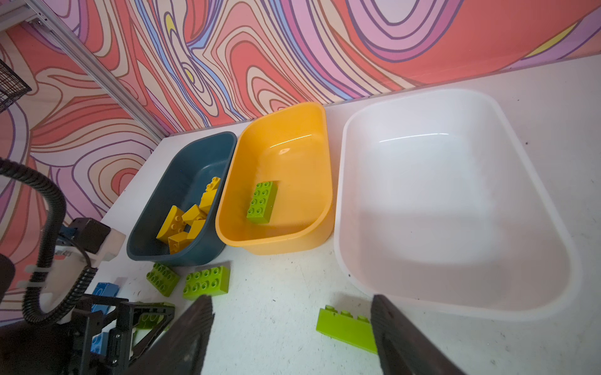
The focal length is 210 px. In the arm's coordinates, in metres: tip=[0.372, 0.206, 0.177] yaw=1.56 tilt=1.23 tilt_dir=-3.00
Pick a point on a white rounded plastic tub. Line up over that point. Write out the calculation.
White rounded plastic tub: pixel (454, 194)
Spot straight below the gripper: (349, 350)
Error right in the picture ≈ 0.154 m
Error up in the picture ≈ 0.134 m
Picture right, in the arm's axes = (cos(yaw), sin(yaw)) = (cos(1.56), sin(1.56)) = (0.011, 1.000)
Picture up, in the arm's axes = (-sin(yaw), cos(yaw)) = (-1.000, 0.011)
Move = error right × picture right + error up × picture up = 0.154 × (0.011, 1.000) + 0.134 × (-1.000, 0.011) = (-0.132, 0.155) m
New position = tip + move = (0.372, 0.206) + (-0.132, 0.155) = (0.240, 0.361) m
Distance to move = √((-0.132)² + 0.155²) = 0.204 m
Lined up to begin with (within 0.02 m)? 0.204 ≥ 0.02, so no
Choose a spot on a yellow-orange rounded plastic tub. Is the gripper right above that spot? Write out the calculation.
Yellow-orange rounded plastic tub: pixel (286, 241)
Spot straight below the gripper: (349, 350)
Error right in the picture ≈ -0.040 m
Error up in the picture ≈ 0.089 m
Picture right, in the arm's axes = (cos(yaw), sin(yaw)) = (cos(1.56), sin(1.56)) = (0.011, 1.000)
Picture up, in the arm's axes = (-sin(yaw), cos(yaw)) = (-1.000, 0.011)
Move = error right × picture right + error up × picture up = -0.040 × (0.011, 1.000) + 0.089 × (-1.000, 0.011) = (-0.089, -0.039) m
New position = tip + move = (0.372, 0.206) + (-0.089, -0.039) = (0.283, 0.167) m
Distance to move = √((-0.089)² + (-0.039)²) = 0.097 m
Lined up (within 0.02 m)? 0.097 ≥ 0.02, so no
